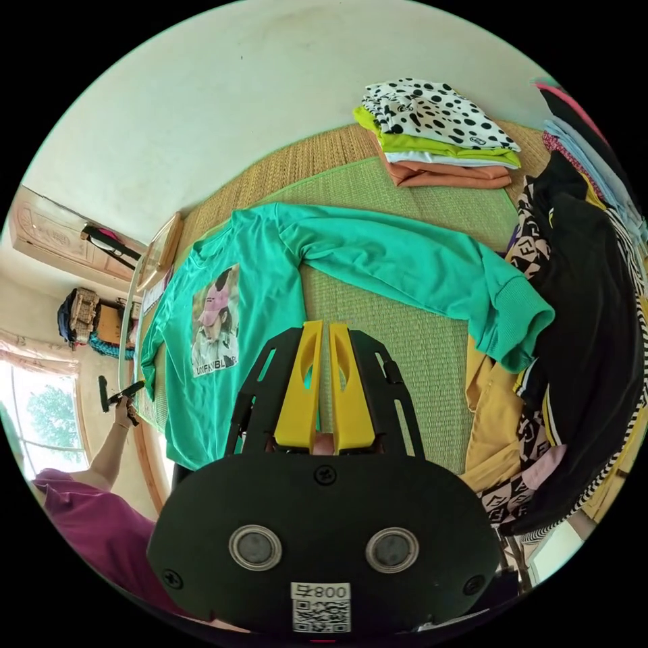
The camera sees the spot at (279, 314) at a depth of 0.35 metres.
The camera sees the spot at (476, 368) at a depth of 0.20 metres.
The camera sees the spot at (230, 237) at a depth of 0.47 metres.
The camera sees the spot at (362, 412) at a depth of 0.07 metres.
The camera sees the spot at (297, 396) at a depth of 0.07 metres.
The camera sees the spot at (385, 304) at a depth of 0.29 metres.
